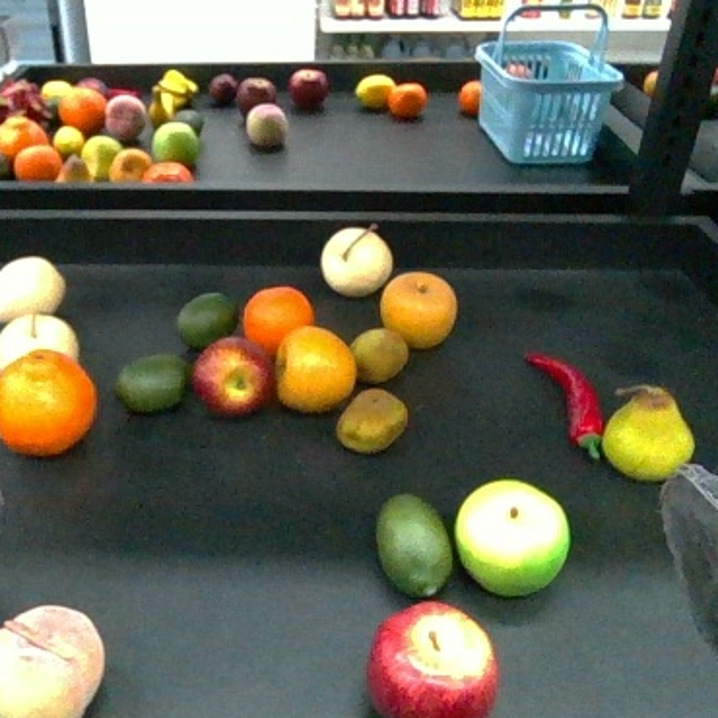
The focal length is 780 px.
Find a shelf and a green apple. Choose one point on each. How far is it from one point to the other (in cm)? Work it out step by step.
Shelf: at (224, 602), depth ~ 59.4 cm
Green apple: at (513, 538), depth ~ 57.1 cm
Difference across the image ~ 22.2 cm
Depth difference = 59.4 - 57.1 = 2.3 cm
Distance = sqrt(difference across the image**2 + depth difference**2) = sqrt(22.2**2 + 2.3**2) = 22.3 cm
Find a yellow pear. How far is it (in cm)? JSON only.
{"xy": [649, 435], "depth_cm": 68.0}
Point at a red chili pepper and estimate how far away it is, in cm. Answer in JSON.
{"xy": [585, 412], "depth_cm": 75.6}
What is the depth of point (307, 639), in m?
0.563
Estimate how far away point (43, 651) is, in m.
0.487
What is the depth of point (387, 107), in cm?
173.9
